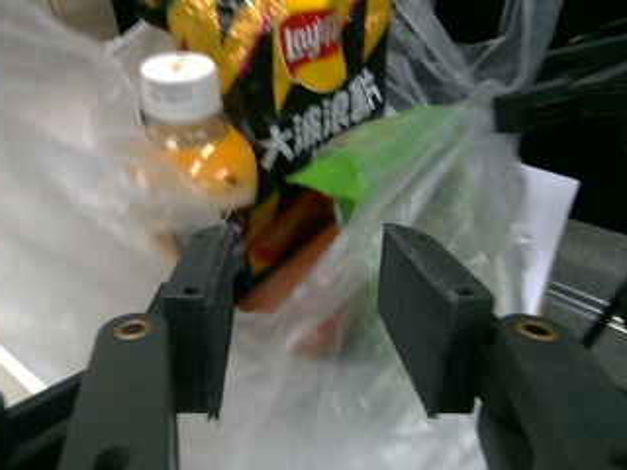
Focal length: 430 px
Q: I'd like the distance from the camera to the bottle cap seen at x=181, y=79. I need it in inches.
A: 6.3 inches
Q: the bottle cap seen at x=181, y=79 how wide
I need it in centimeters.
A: 2.9 centimeters
